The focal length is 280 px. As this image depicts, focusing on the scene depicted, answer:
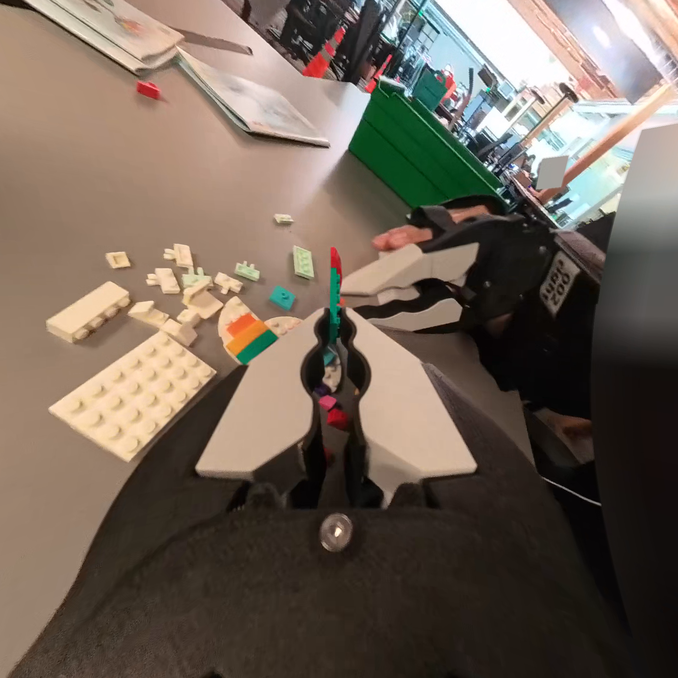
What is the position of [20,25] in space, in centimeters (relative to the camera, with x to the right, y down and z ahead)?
(-23.8, -23.4, 21.2)

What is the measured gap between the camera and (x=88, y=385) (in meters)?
0.107

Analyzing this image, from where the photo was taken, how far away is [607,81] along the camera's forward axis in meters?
4.534

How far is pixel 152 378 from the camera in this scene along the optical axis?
0.121m

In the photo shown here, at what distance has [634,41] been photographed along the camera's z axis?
12.794 feet

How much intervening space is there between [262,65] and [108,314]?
57.1 centimetres

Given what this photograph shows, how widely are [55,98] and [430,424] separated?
30.7 centimetres

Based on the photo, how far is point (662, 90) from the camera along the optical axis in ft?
13.389

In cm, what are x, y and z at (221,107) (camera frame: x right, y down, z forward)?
(-13.0, -25.7, 31.5)

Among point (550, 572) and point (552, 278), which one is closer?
point (550, 572)

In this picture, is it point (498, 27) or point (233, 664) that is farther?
point (498, 27)

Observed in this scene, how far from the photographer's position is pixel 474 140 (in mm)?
3927

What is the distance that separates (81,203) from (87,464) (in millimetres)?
146

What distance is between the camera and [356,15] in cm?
374.2

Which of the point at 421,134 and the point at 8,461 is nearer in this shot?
the point at 8,461

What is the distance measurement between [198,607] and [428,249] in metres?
0.190

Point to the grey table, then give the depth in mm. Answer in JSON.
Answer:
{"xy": [110, 183], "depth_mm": 180}

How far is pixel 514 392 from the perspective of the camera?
33.4 centimetres
